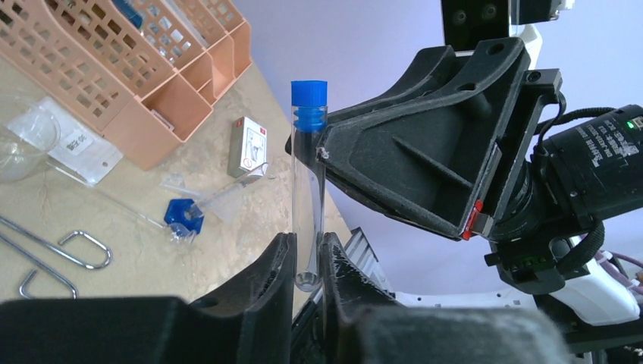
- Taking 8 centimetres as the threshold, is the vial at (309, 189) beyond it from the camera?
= yes
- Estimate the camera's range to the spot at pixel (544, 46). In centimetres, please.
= 53.0
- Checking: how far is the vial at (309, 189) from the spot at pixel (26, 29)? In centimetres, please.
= 38.3
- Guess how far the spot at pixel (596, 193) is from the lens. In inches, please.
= 7.6
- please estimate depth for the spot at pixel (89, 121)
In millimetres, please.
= 381
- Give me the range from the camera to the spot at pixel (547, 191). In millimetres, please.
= 220
